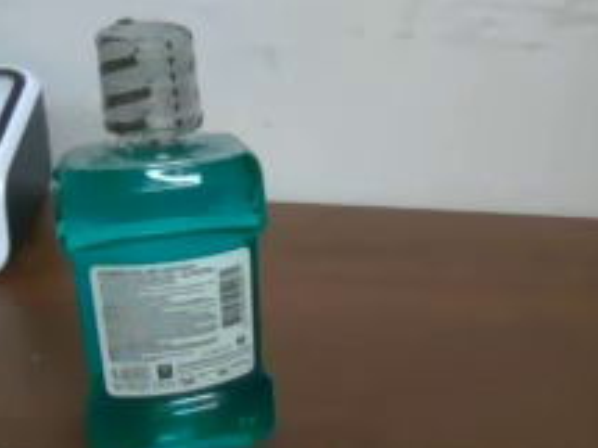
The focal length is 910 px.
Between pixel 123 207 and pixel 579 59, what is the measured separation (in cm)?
36.8

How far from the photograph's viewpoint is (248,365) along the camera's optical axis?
0.372 meters

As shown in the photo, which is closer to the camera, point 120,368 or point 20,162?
point 120,368

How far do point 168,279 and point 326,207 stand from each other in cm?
30.6

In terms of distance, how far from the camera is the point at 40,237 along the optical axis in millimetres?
588

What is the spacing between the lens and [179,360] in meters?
0.355

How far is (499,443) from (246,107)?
31.8 cm

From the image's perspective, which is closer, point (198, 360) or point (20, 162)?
point (198, 360)

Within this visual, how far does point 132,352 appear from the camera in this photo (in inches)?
13.79

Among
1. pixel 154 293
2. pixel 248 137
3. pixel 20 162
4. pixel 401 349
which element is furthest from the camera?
pixel 248 137

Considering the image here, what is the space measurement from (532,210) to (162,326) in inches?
14.11

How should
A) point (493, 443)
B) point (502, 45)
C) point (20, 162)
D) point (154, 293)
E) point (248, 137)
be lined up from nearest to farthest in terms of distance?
point (154, 293)
point (493, 443)
point (20, 162)
point (502, 45)
point (248, 137)

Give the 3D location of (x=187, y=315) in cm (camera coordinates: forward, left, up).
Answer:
(34.9, 4.1, -3.5)

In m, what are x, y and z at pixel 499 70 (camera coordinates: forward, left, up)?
(0.593, -0.133, 0.100)

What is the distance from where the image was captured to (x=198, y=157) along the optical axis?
33.2 cm

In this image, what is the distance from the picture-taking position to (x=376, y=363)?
450 millimetres

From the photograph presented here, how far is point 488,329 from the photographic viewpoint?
48.1 cm

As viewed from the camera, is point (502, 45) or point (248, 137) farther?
point (248, 137)

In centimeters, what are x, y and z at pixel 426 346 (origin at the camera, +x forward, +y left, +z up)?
(46.6, -6.8, -6.4)

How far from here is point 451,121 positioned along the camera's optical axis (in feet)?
2.004

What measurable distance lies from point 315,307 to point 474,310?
8.9 centimetres

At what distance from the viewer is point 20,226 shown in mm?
556

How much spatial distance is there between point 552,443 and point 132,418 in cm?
18.1
